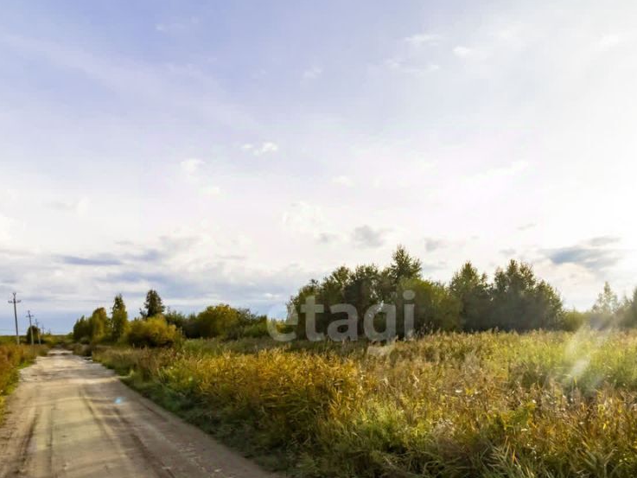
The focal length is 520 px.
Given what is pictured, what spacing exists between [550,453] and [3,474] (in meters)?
7.00

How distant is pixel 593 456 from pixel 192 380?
12.3 m

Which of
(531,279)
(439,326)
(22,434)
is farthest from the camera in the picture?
(531,279)

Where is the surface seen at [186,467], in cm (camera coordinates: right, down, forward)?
(-184, 321, 749)

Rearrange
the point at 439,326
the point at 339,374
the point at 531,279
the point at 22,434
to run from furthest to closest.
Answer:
the point at 531,279 → the point at 439,326 → the point at 22,434 → the point at 339,374

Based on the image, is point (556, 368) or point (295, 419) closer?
point (295, 419)

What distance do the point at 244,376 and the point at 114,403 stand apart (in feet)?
18.9

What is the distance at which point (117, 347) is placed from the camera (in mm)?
49343

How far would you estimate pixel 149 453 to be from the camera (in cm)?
832

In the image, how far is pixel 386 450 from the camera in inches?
246

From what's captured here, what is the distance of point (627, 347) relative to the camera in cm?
1135

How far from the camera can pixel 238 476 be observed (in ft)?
23.0

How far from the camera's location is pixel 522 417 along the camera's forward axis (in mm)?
5422

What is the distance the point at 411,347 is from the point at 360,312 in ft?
83.4

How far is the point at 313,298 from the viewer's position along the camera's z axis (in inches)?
1659

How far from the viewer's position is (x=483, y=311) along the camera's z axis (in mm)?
45932

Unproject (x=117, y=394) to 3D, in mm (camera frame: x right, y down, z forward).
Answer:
(-6590, 5166, 17718)

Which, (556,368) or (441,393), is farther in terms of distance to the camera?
(556,368)

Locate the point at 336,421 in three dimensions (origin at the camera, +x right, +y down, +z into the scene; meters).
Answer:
(0.26, 2.48, 7.12)

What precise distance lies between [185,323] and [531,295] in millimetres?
35849

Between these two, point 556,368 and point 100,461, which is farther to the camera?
point 556,368

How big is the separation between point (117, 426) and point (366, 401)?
602 centimetres

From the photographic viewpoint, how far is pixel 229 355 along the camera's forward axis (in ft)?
53.2
